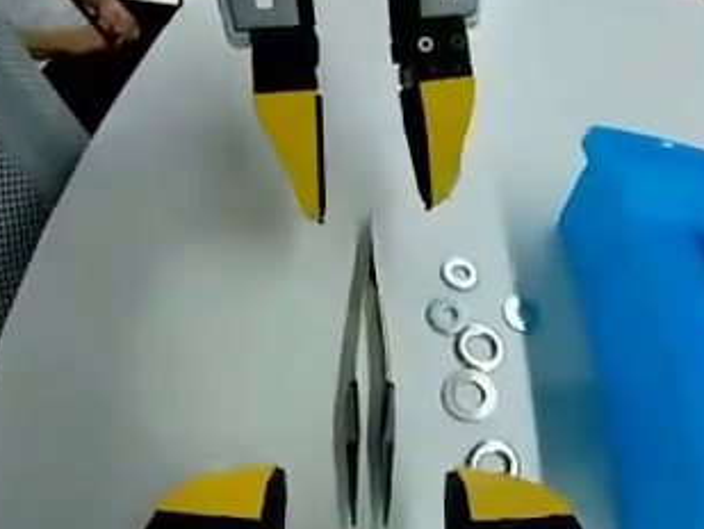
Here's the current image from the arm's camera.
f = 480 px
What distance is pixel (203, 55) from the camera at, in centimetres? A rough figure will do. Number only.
28
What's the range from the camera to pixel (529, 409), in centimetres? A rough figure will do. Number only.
16
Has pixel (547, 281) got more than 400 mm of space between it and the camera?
no
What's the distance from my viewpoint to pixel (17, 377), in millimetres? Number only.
149
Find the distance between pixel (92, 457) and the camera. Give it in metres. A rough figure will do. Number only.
0.14
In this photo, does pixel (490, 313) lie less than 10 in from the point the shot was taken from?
yes
